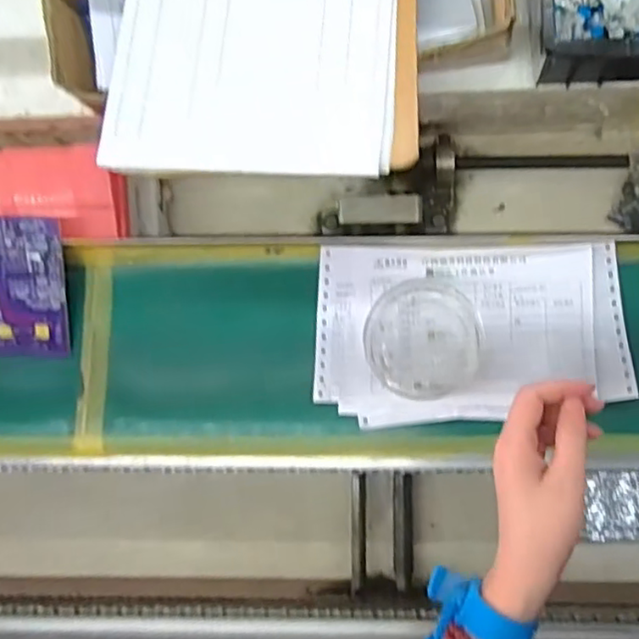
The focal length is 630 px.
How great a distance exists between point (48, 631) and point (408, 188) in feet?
1.719

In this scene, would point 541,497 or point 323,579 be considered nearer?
point 541,497

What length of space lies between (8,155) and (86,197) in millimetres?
91

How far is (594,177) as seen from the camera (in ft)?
2.057

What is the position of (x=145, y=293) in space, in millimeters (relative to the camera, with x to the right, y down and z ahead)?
(-151, -24, 591)

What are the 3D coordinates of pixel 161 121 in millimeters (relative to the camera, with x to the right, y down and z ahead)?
(-114, -148, 487)

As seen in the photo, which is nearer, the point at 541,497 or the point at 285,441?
the point at 541,497

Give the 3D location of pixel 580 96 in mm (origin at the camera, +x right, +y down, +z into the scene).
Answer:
(239, -205, 540)

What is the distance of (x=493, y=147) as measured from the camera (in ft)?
2.152

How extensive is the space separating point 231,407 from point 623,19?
18.66 inches

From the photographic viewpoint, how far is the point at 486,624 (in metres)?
0.351

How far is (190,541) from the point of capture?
696mm

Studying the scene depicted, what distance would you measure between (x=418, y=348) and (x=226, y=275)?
0.594 ft

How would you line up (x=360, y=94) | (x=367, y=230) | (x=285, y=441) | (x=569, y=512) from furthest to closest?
(x=367, y=230) → (x=285, y=441) → (x=360, y=94) → (x=569, y=512)

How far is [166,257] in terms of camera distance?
0.587m

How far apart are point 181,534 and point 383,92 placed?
50.0 centimetres

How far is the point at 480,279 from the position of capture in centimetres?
54.0

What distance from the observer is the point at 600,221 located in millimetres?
636

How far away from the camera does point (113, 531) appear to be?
28.82 inches

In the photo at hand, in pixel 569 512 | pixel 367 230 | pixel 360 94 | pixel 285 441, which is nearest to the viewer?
pixel 569 512

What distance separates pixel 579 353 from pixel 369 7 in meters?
0.330

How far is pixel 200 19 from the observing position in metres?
0.502

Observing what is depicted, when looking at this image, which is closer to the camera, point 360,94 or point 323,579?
point 360,94
